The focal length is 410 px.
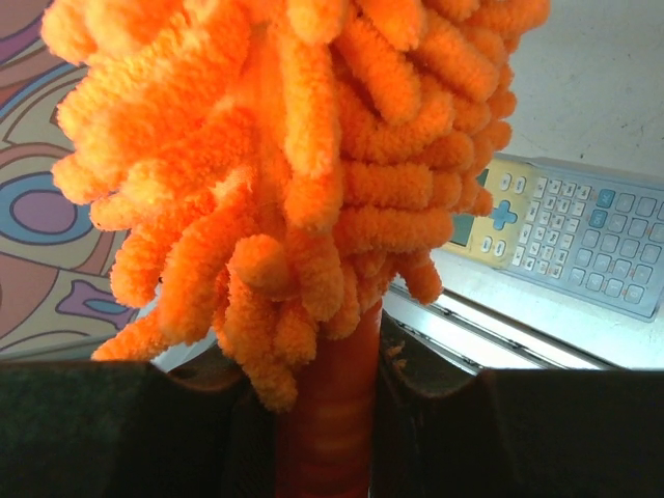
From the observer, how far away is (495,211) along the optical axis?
0.977 ft

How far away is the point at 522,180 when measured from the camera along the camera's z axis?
0.936 feet

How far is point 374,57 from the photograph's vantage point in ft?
0.21

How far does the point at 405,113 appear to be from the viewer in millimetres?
67

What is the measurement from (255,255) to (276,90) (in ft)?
0.08

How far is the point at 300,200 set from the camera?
0.206ft

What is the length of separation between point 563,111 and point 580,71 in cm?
2.7

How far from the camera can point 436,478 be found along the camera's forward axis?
50 mm

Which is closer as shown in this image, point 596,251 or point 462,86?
point 462,86

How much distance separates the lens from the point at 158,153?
62 mm

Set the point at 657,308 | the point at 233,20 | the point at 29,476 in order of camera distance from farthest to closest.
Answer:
1. the point at 657,308
2. the point at 233,20
3. the point at 29,476

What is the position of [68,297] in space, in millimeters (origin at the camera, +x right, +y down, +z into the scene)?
(-376, 63, 585)

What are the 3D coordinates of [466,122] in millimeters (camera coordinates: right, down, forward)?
(26, -25, 77)

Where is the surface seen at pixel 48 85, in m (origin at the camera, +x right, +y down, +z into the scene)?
(-0.336, -0.199, 0.484)

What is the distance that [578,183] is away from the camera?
26.6 centimetres

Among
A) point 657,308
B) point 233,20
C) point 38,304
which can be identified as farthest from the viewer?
point 38,304

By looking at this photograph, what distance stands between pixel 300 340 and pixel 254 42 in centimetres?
4.8

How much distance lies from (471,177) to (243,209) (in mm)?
50

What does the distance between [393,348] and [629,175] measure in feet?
0.81

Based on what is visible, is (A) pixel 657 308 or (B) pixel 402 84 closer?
(B) pixel 402 84

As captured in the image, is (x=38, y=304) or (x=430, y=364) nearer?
(x=430, y=364)

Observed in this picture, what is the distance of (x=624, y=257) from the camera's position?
0.831ft

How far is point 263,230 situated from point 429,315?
30.3cm
